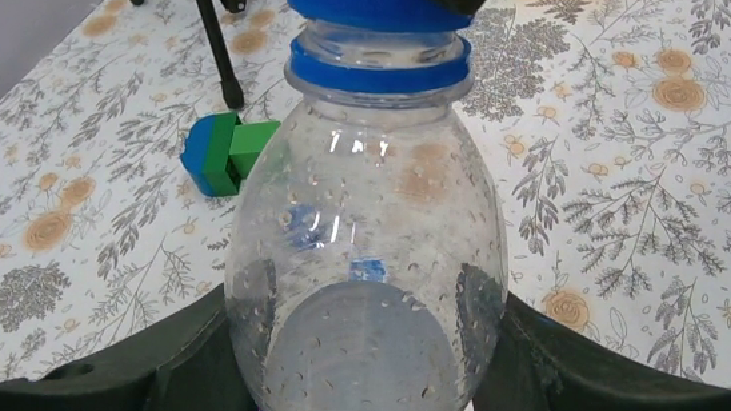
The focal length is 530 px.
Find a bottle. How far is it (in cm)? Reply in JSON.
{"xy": [363, 288], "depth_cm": 8.7}
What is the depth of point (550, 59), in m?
0.465
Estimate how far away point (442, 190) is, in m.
0.089
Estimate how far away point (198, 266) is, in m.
0.390
